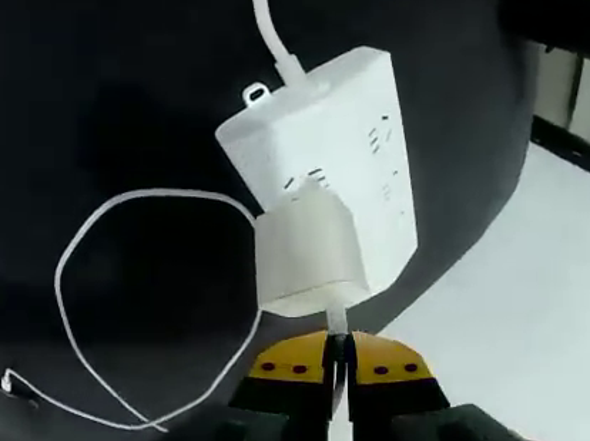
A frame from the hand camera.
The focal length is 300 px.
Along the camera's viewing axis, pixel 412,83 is 19.9 centimeters out.
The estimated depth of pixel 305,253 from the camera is 12.2 centimeters.
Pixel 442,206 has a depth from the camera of 33.5 centimeters.
